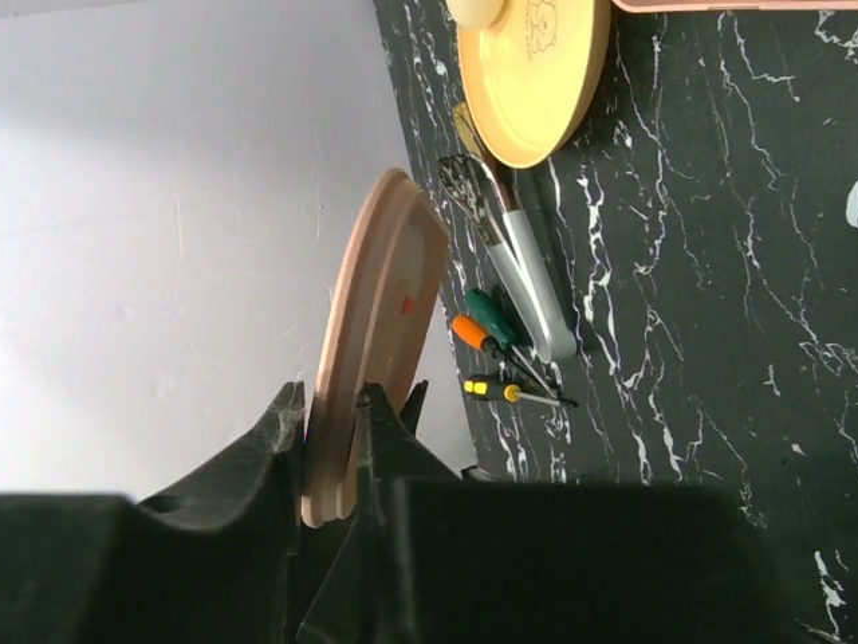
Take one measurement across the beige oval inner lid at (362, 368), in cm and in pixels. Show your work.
Real span ≈ 8.9 cm
Edges: (317, 526), (416, 186)
Span in the image = √((416 - 317)² + (526 - 186)²) = 354 px
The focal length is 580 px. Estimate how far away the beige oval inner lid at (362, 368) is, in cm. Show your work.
Distance from the camera = focal length · real span / span in the image = 580 · 8.9 / 354 = 14.6 cm
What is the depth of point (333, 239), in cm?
81.7
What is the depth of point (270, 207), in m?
0.806
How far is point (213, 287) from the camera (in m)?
0.787
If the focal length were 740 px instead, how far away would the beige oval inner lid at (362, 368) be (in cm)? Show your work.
Distance from the camera = focal length · real span / span in the image = 740 · 8.9 / 354 = 18.6 cm
